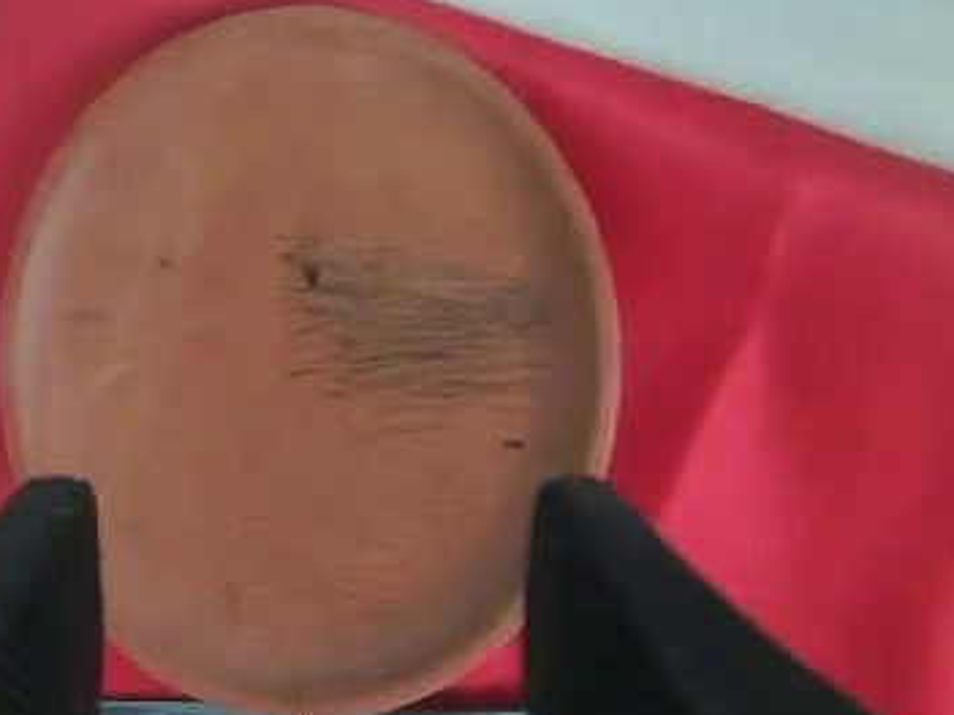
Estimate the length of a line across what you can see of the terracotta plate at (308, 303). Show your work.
True span ≈ 15.0 cm
Edges: (139, 662), (466, 57)
Apparent span = √((466 − 139)² + (662 − 57)²) = 688 px
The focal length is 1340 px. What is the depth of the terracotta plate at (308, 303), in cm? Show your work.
Depth = focal length × true span / apparent span = 1340 × 15.0 / 688 = 29.2 cm
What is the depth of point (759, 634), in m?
0.090
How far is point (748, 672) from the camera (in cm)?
8.4
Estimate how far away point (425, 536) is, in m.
0.269
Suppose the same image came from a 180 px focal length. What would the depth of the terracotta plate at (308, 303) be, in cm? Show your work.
Depth = focal length × true span / apparent span = 180 × 15.0 / 688 = 3.9 cm
